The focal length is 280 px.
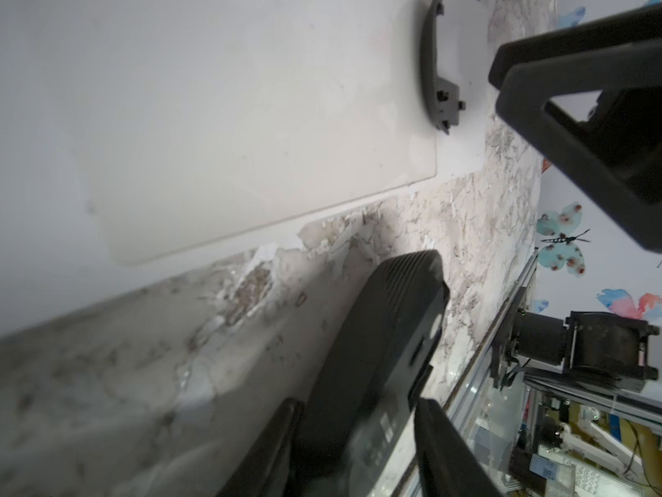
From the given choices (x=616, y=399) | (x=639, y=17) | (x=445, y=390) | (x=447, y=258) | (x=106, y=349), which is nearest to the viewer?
(x=106, y=349)

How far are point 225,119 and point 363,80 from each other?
0.179ft

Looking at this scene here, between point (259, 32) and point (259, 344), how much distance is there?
0.258ft

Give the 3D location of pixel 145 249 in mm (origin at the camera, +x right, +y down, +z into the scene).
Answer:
(-36, 0, 58)

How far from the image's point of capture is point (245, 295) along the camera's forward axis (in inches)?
3.27

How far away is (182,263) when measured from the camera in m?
0.06

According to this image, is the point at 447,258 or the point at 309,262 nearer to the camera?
the point at 309,262

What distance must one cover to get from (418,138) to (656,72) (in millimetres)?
77

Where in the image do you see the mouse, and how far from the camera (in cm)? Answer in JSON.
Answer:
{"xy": [387, 327], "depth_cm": 8.6}

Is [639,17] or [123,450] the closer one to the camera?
[123,450]

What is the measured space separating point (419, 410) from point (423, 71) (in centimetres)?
13.1

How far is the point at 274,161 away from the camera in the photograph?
3.00 inches

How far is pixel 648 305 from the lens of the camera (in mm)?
495

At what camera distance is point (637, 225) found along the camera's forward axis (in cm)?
7.9

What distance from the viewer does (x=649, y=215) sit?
7.6 centimetres

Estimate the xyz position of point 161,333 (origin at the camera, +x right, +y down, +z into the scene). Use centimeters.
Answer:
(-3.9, 1.9, 6.9)

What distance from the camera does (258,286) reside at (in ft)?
0.28

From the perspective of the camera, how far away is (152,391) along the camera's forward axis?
0.225 feet
